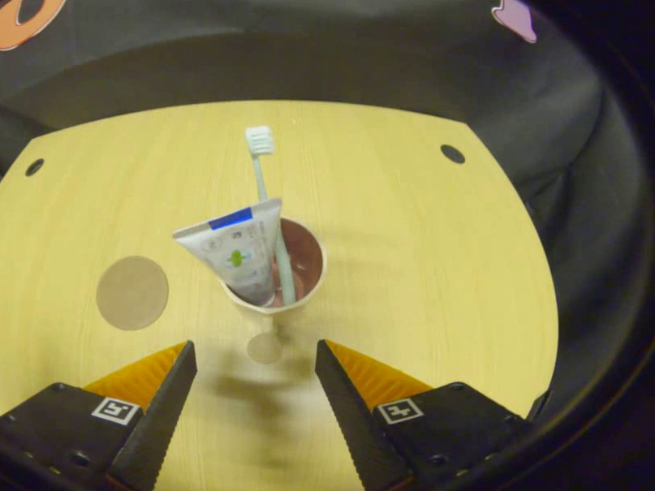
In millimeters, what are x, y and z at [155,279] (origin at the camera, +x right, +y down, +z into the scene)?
(-184, 45, 236)

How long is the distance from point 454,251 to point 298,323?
9.34 inches

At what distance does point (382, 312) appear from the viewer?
10.96 inches

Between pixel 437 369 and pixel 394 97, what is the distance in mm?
527

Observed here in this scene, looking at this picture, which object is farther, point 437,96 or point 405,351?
point 437,96

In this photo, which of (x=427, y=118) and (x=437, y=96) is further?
(x=427, y=118)

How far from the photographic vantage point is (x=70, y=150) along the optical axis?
0.283m

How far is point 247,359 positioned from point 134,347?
12.4cm

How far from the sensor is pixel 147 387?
7.7cm

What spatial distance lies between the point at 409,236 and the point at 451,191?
0.468 ft

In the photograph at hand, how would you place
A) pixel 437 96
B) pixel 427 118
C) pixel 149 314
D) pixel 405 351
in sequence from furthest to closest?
pixel 427 118
pixel 437 96
pixel 405 351
pixel 149 314

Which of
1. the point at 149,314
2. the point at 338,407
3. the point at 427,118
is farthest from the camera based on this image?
the point at 427,118

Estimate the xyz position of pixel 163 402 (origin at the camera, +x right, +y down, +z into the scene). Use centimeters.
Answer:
(-6.2, 7.8, 7.4)

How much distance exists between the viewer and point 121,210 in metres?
0.260

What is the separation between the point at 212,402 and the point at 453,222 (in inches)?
15.67

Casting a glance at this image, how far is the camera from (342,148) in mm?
381

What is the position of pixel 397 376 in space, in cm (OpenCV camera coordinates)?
(3.9, 7.2, 11.2)

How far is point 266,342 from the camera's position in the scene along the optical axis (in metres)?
0.238

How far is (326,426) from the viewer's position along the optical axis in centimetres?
21.0

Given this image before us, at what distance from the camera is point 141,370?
0.090m

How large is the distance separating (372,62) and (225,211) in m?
0.397

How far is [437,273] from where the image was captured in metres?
0.315

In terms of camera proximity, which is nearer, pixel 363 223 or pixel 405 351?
pixel 405 351
